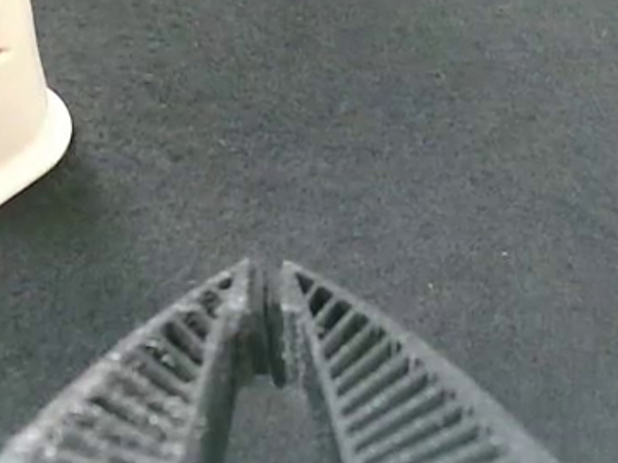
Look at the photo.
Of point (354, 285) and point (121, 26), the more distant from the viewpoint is point (121, 26).
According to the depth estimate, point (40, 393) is 7.0 inches from the camera.
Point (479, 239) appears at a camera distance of 8.2 inches.
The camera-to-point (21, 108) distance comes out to 7.6 inches.
